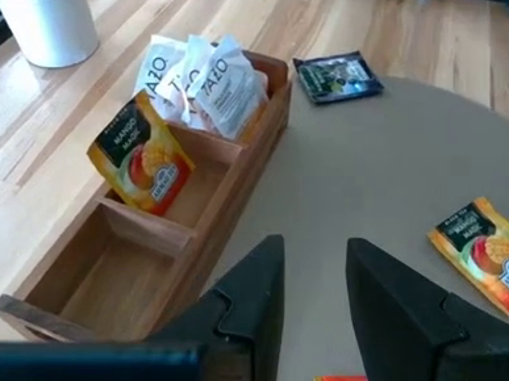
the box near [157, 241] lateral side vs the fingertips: left
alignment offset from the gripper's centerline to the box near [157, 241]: left: 9 cm; down: 7 cm
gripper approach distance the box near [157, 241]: 15 cm
